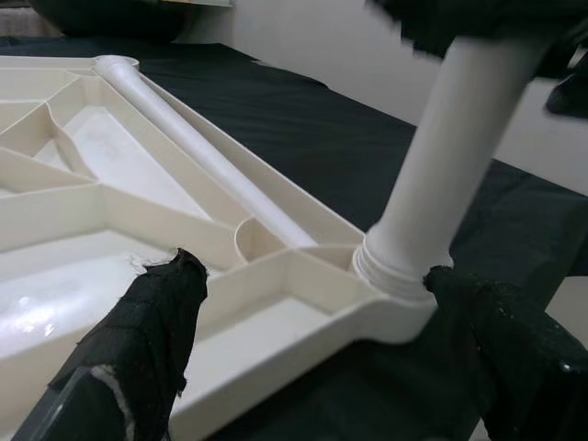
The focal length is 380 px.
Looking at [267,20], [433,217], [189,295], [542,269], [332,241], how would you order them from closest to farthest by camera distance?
[189,295] → [433,217] → [332,241] → [542,269] → [267,20]

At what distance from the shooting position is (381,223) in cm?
20.8

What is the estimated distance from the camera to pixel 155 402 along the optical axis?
7.0cm

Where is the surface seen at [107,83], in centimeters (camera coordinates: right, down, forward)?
(-20.0, -14.2, 38.3)

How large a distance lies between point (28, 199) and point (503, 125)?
25.4 centimetres

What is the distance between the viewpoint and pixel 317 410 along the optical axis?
16.7 cm

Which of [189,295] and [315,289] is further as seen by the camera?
[315,289]

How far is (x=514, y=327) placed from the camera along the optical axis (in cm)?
6.9

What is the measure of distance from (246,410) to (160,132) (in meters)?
0.239

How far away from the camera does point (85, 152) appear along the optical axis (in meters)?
0.314

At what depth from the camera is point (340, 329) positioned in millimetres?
184

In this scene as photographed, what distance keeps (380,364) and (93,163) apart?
0.868 ft

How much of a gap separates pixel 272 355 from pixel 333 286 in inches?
2.52

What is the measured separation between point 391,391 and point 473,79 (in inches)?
5.85

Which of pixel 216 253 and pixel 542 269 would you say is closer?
pixel 216 253

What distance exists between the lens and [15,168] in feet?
0.827

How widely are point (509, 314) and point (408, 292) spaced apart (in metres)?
0.126

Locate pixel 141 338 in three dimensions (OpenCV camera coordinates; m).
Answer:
(-0.028, 0.021, 0.066)

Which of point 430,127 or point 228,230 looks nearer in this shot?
point 430,127

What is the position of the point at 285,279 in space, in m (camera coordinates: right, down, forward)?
(-0.009, 0.034, 0.214)

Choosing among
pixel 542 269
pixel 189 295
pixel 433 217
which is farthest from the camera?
pixel 542 269

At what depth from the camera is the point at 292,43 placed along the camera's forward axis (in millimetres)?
790

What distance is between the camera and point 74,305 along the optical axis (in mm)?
188
